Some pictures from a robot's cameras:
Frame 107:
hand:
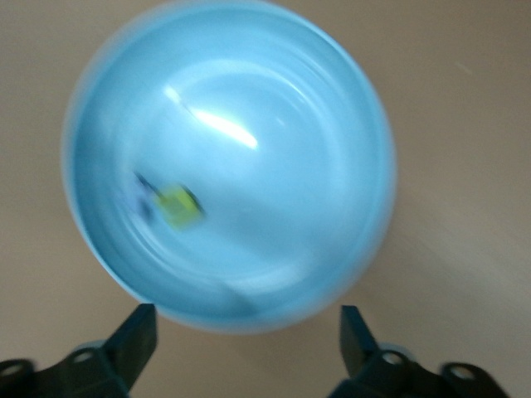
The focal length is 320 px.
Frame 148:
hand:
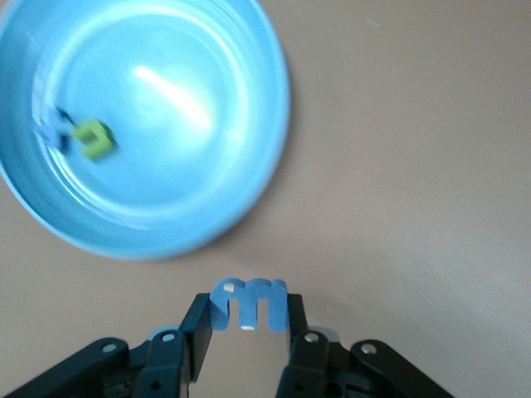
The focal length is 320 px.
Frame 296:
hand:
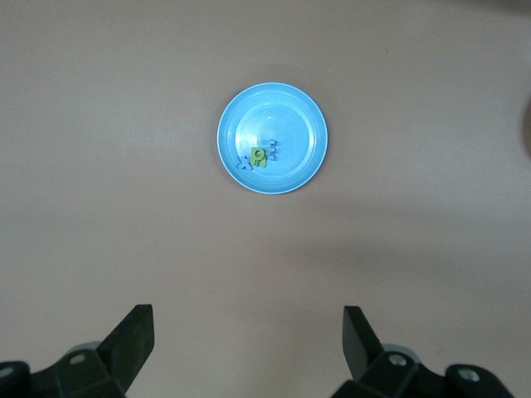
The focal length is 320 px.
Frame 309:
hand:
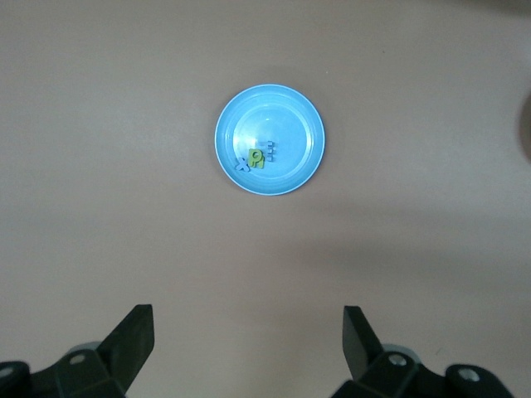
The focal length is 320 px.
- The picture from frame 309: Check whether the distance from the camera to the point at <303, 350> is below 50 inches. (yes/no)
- Yes.
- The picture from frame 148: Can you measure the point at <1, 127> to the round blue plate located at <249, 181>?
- approx 6.7 inches
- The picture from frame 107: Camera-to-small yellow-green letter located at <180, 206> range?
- 8.4 inches, roughly.
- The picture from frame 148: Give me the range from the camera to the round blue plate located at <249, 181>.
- About 8.0 inches.
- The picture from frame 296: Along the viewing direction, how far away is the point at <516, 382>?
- It's roughly 26.0 inches from the lens.
